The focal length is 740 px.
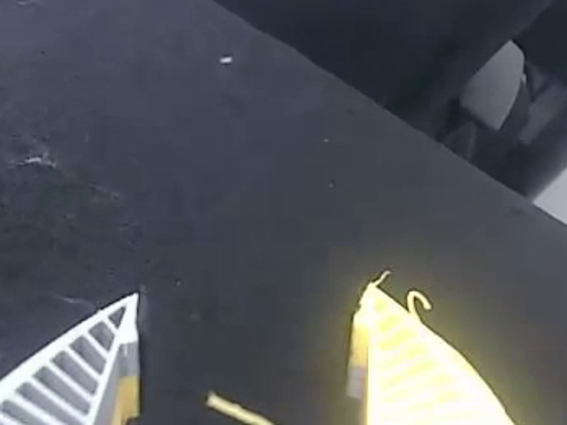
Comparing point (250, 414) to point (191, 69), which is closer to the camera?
point (250, 414)

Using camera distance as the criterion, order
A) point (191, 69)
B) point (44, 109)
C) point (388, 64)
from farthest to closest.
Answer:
point (388, 64), point (191, 69), point (44, 109)

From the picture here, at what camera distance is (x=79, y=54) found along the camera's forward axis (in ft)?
1.232

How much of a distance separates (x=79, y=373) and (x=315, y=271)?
0.227 meters

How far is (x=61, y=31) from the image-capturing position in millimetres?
384

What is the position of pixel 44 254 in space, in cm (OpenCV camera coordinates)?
(-8.9, 1.6, 27.3)

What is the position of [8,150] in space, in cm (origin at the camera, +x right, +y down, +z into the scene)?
(-11.5, -2.6, 30.4)

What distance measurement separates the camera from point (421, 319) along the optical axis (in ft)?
1.131

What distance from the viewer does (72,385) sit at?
0.111 m

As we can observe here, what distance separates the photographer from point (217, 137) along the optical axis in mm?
376

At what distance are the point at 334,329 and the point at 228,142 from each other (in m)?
0.117

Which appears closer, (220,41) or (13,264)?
(13,264)

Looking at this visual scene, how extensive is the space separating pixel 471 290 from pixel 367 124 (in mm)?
127

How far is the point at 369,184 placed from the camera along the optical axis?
407 mm

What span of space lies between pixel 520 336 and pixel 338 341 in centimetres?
11.0

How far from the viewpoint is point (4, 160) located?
298mm

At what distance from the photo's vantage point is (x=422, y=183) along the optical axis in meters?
0.434

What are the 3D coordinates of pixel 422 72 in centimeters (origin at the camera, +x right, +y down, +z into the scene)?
(13.9, -14.1, 75.8)

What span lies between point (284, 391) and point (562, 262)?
229 millimetres

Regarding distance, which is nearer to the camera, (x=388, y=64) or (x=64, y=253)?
(x=64, y=253)

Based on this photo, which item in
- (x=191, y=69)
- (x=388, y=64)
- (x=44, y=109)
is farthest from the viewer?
(x=388, y=64)

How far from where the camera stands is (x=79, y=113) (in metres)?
0.341
